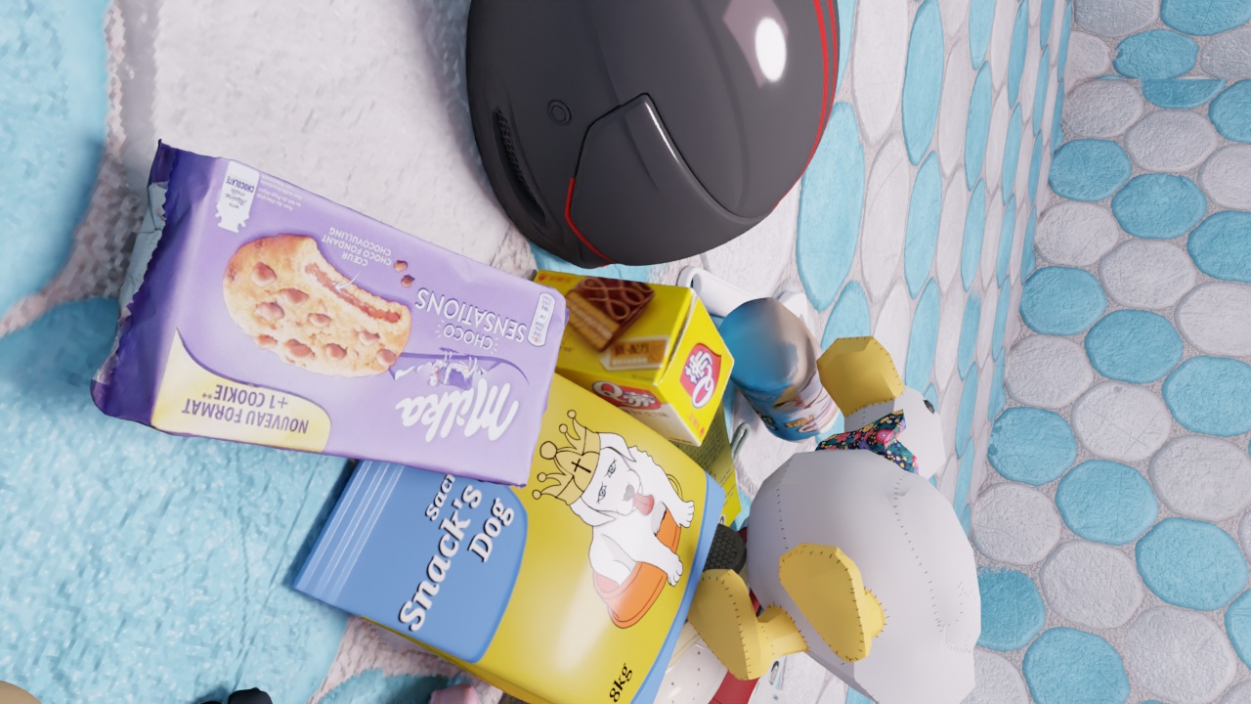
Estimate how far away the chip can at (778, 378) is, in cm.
77.0
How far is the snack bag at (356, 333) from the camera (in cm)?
36.9
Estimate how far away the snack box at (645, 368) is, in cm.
52.4
